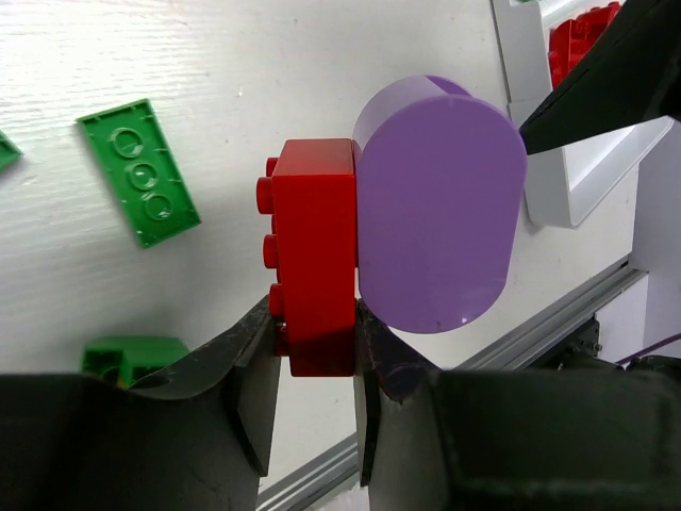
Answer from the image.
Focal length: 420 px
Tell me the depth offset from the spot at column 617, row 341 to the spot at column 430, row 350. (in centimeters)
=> -27 cm
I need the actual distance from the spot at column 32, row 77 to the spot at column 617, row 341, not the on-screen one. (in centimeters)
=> 76 cm
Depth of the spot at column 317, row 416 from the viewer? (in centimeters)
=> 30 cm
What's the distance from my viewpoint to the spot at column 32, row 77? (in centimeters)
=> 17 cm
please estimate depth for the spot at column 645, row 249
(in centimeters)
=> 65 cm
